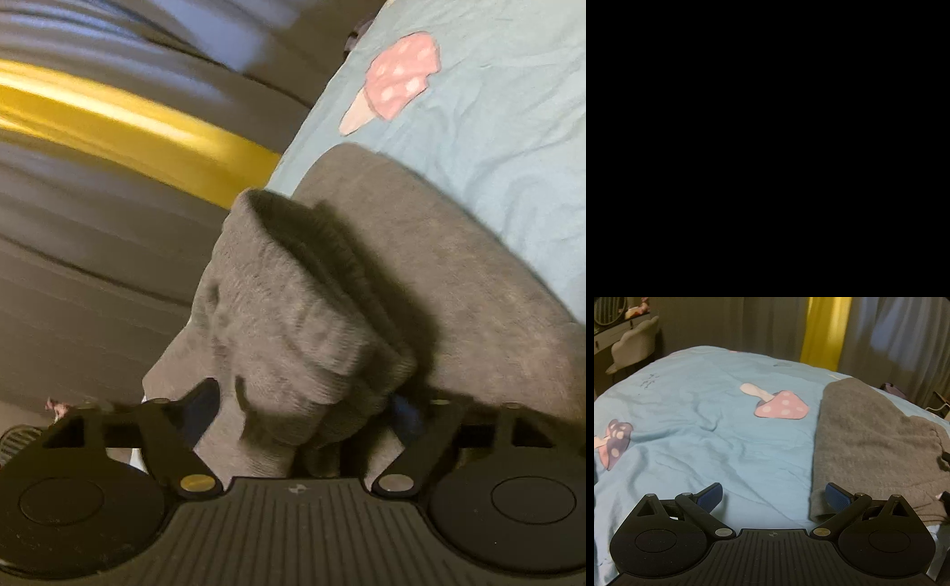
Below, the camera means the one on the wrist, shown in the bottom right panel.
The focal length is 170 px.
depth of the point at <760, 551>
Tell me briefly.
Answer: Measured from the camera, the point at <760, 551> is 5.2 centimeters away.
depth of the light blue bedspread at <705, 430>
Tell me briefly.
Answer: Measured from the camera, the light blue bedspread at <705, 430> is 27.8 centimeters away.
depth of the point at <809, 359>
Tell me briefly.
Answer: Measured from the camera, the point at <809, 359> is 112.2 centimeters away.
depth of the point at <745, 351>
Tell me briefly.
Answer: Measured from the camera, the point at <745, 351> is 111.6 centimeters away.
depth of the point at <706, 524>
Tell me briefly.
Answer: Measured from the camera, the point at <706, 524> is 6.7 centimeters away.
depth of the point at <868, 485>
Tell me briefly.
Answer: Measured from the camera, the point at <868, 485> is 17.3 centimeters away.
